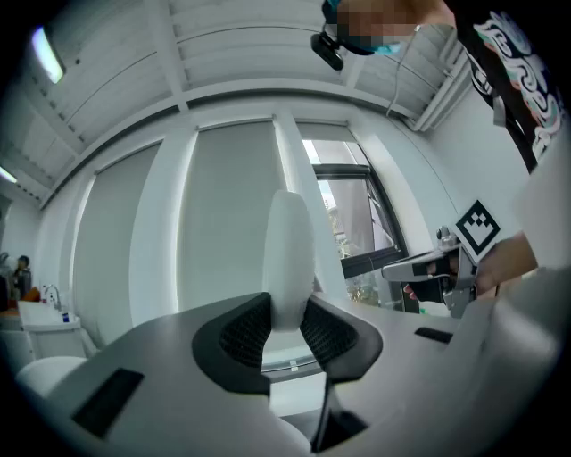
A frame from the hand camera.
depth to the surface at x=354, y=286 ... 1.066 m
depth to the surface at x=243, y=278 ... 0.727 m
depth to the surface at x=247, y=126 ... 1.150 m
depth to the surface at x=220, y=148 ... 1.025 m
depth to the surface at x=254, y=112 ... 1.093 m
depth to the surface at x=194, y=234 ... 0.774 m
